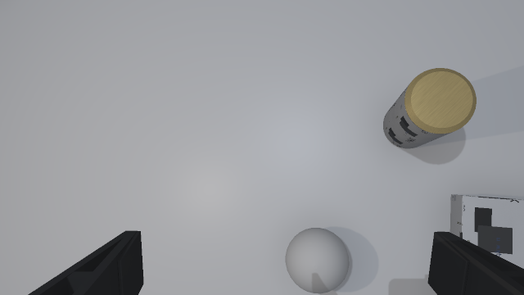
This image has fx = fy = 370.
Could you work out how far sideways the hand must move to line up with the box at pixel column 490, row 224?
224 millimeters right
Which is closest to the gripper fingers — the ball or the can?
The can
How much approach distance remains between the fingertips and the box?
241 millimeters
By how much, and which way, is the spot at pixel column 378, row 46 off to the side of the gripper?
141 millimeters right
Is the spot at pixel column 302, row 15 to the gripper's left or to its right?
Right
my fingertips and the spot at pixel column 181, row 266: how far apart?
390 millimeters
